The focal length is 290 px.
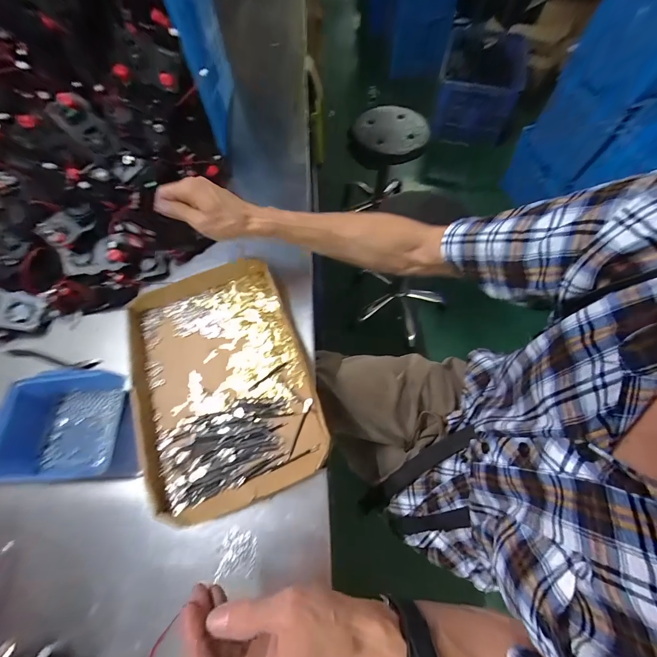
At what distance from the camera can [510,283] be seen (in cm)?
31.1

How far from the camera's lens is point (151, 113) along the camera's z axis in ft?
1.644

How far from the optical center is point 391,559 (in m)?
0.508

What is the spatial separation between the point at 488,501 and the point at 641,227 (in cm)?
29.9

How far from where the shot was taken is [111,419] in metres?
0.411

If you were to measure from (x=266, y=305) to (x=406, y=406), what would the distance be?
0.919 ft

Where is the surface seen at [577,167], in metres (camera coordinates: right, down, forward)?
(0.917, -0.594, 1.073)

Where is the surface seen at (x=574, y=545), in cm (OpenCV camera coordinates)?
(17.3, 15.2, 20.4)

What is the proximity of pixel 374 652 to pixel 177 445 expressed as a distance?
11.83 inches

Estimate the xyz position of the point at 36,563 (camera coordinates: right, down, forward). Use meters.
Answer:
(-0.376, 0.302, 0.374)

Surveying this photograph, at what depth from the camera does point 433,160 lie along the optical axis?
1.657m

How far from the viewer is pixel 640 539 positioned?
17.0cm

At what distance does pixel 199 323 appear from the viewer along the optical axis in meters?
0.460

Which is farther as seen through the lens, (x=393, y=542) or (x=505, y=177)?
(x=505, y=177)

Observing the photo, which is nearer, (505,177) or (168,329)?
(168,329)

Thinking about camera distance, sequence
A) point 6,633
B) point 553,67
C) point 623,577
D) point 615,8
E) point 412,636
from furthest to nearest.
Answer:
1. point 553,67
2. point 615,8
3. point 6,633
4. point 412,636
5. point 623,577

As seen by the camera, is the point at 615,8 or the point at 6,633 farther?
the point at 615,8

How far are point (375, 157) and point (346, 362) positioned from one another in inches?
37.38

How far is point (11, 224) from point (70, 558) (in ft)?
1.651

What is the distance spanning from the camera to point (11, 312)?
0.455 metres

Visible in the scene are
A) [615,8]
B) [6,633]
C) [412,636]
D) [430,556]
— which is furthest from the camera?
[615,8]

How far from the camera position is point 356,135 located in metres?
1.173

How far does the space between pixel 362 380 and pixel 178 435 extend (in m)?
0.283
